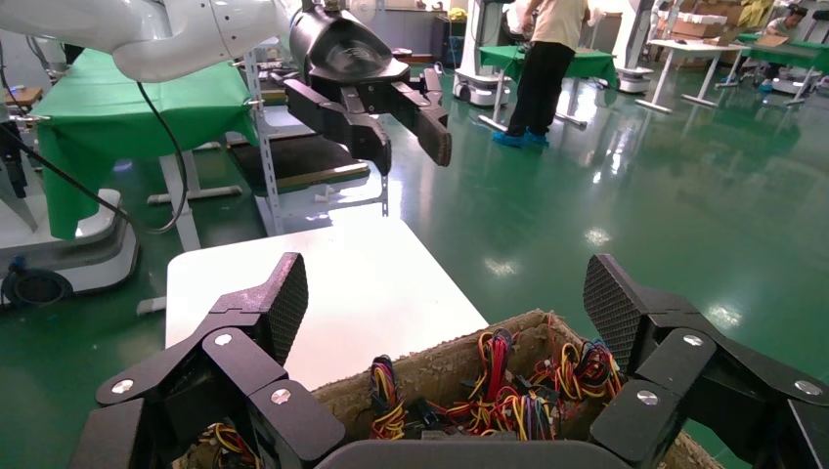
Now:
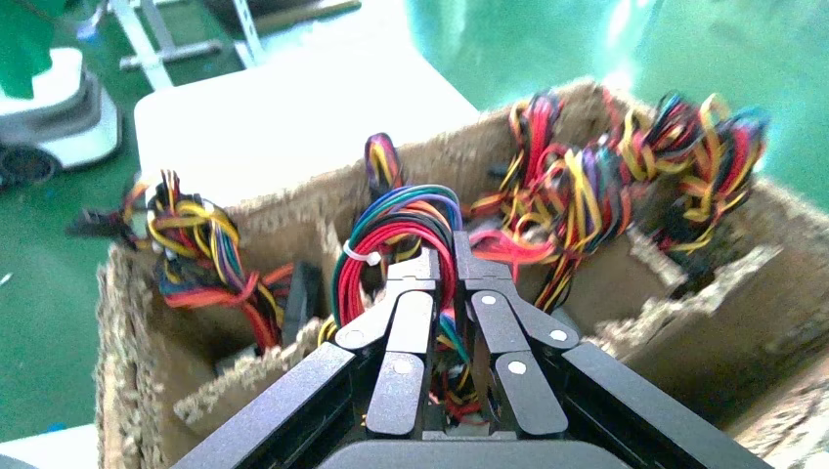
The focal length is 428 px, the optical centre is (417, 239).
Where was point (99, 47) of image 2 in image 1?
[133, 182]
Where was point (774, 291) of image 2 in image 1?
out of view
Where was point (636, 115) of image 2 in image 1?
[569, 349]
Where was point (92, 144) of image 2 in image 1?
[106, 272]
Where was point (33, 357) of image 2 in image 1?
out of view
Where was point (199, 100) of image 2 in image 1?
[225, 260]
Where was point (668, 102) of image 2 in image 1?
[589, 344]
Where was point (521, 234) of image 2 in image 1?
hidden
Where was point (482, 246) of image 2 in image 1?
hidden
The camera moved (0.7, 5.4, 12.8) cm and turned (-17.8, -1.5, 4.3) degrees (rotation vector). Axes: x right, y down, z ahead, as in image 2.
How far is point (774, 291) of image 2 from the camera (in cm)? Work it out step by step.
In image 1: out of view, so can't triangulate
Depth by eye ~ 28.3 cm
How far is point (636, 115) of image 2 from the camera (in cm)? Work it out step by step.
In image 1: (569, 349)
Lens distortion: small
Corrected for the turn = (569, 349) rotated by (17.8, 1.5, -4.3) degrees = (580, 202)
Parallax in y = 202 - 115 = 87 px
Pixels from centre = 202 - 239 = -37 px
Depth = (focal length * move down - pixels from centre * move ahead) / parallax = (428 * 5.4 - (-37) * 12.8) / 87 = (2311.2 - (-473.6)) / 87 = 2784.8 / 87 = 32.0 cm
